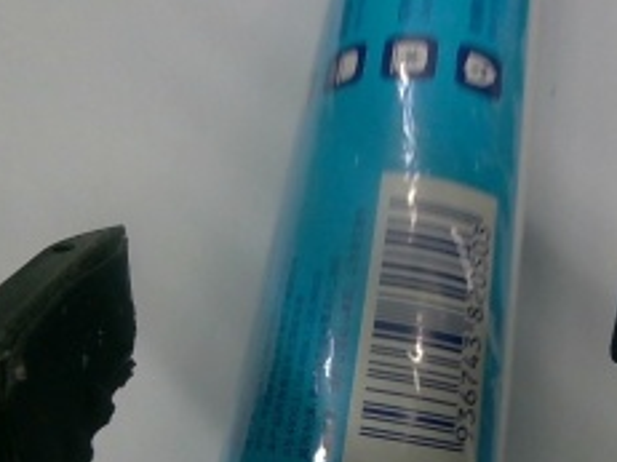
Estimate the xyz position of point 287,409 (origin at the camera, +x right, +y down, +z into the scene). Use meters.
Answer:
(-0.004, 0.033, 0.106)

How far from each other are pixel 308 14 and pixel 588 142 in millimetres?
103

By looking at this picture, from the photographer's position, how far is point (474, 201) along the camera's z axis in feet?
0.388

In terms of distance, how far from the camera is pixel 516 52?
135 mm

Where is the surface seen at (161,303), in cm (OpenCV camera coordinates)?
(-4.3, 2.1, 17.0)

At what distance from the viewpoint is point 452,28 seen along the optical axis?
0.130 metres

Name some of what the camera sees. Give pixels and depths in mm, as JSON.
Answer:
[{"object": "tube", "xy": [418, 113], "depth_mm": 123}]

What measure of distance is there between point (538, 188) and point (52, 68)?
0.165 m

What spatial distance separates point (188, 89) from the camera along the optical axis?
0.637 ft

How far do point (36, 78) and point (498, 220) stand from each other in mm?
160

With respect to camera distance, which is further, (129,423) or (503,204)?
(129,423)

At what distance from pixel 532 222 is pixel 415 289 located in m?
0.082

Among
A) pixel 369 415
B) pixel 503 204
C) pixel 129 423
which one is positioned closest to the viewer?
pixel 369 415

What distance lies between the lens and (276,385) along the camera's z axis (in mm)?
109

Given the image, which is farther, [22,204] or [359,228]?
[22,204]

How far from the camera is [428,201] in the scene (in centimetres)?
11.6

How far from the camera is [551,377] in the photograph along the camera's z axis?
160 millimetres

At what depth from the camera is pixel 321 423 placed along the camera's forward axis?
103 millimetres
